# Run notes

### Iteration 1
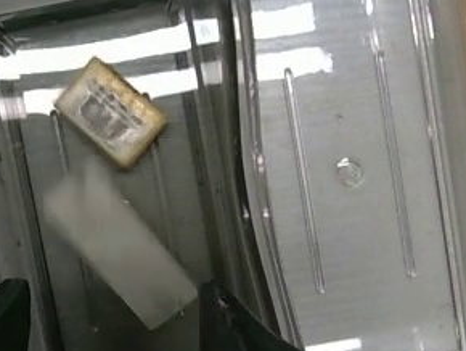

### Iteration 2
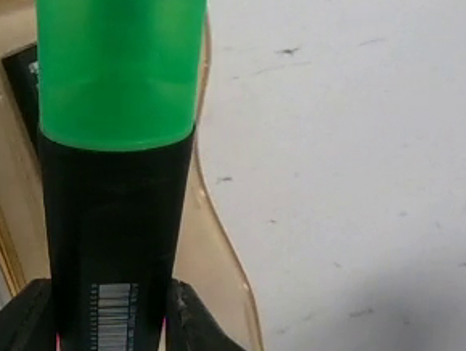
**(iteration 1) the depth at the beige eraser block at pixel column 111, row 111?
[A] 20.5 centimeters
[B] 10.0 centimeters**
A

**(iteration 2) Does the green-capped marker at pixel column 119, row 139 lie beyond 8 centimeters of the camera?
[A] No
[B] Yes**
B

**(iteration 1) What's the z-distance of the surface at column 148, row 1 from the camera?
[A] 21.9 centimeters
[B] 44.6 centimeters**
A

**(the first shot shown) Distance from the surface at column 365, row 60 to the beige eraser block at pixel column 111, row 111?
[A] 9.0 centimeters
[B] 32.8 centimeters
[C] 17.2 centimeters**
A

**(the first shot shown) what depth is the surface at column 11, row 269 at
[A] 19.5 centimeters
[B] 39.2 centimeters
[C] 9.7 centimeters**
A

